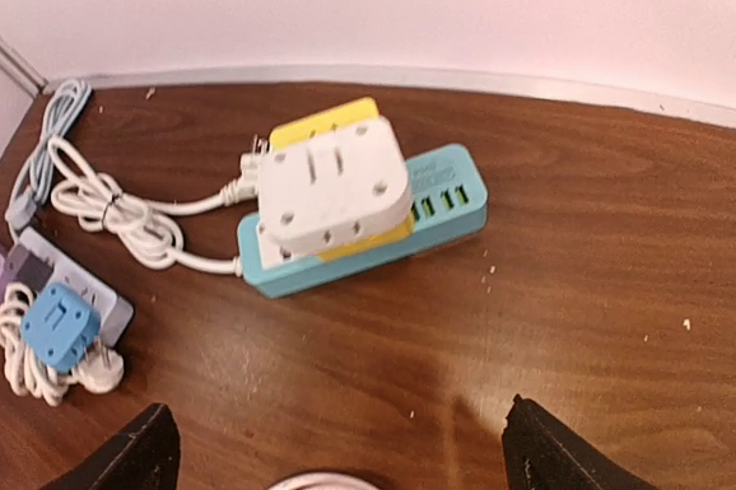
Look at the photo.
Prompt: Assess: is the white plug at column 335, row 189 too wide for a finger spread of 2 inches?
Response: Yes.

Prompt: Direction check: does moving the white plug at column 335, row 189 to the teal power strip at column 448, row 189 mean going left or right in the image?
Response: Right.

